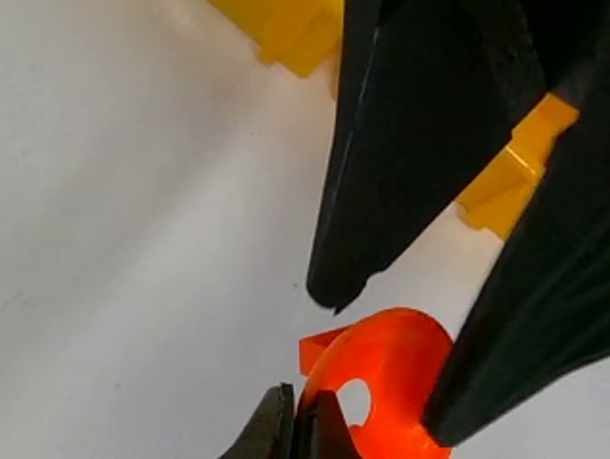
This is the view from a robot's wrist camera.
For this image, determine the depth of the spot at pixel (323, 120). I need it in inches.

18

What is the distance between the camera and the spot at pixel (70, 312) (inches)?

14

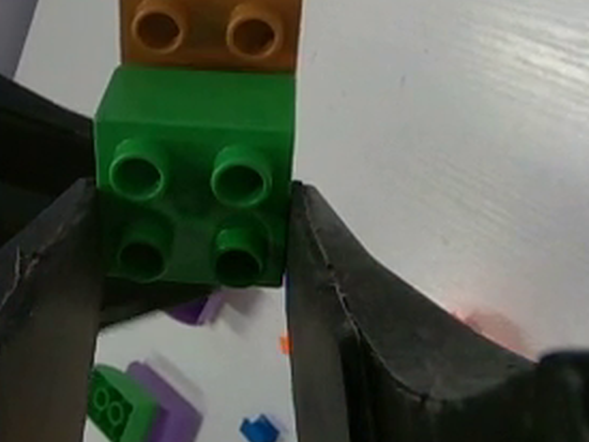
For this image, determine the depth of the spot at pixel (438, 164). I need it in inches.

17

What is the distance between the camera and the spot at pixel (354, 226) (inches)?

19

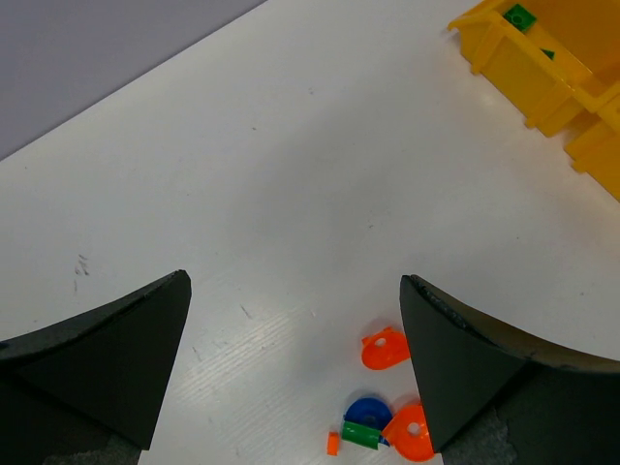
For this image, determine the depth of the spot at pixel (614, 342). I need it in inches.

15

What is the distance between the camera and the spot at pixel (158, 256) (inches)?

16

